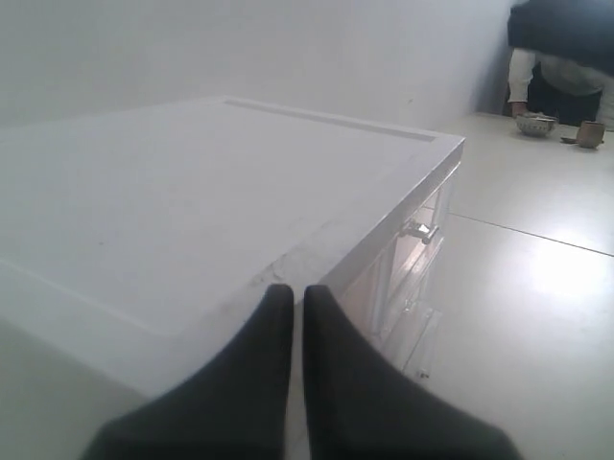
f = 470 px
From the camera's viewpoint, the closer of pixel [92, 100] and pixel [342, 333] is pixel [342, 333].
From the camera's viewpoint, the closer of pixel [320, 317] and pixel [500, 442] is pixel [500, 442].
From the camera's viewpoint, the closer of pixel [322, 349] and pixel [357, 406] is pixel [357, 406].
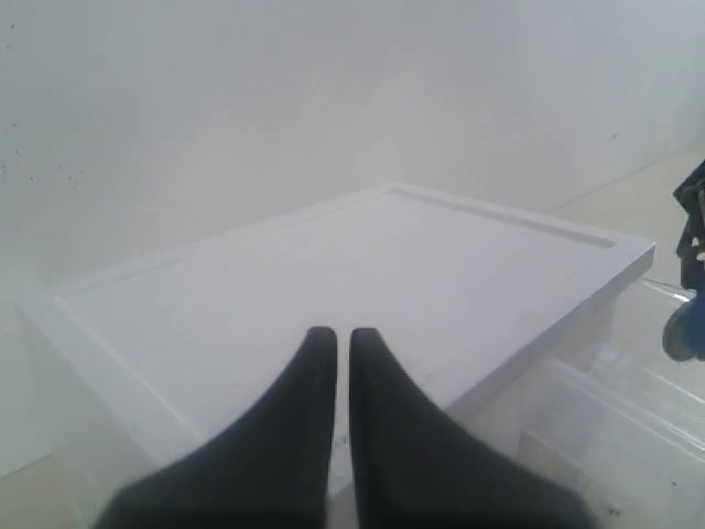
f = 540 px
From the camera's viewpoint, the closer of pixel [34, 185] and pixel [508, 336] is pixel [508, 336].
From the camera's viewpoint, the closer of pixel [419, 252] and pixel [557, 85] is pixel [419, 252].
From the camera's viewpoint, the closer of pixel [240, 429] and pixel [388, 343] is pixel [240, 429].
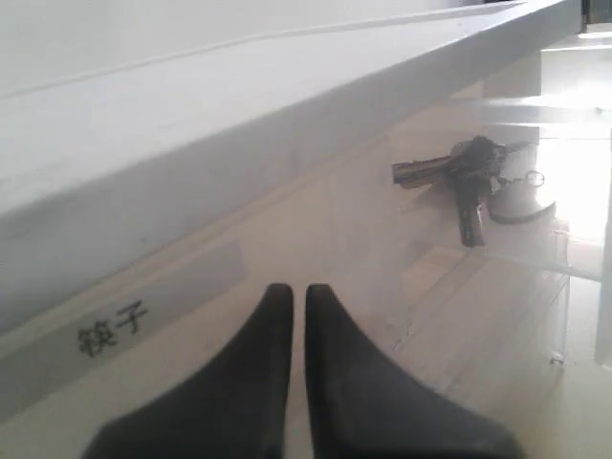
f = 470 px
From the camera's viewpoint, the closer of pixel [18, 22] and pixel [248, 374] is pixel [248, 374].
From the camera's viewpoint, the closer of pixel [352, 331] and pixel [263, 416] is pixel [263, 416].
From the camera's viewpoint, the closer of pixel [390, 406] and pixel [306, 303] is pixel [390, 406].
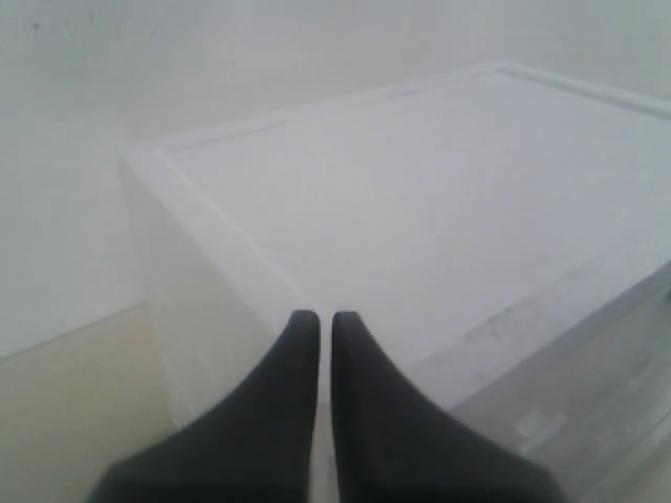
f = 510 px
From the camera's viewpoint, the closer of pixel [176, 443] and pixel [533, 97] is pixel [176, 443].
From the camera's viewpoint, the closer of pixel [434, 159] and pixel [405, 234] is pixel [405, 234].
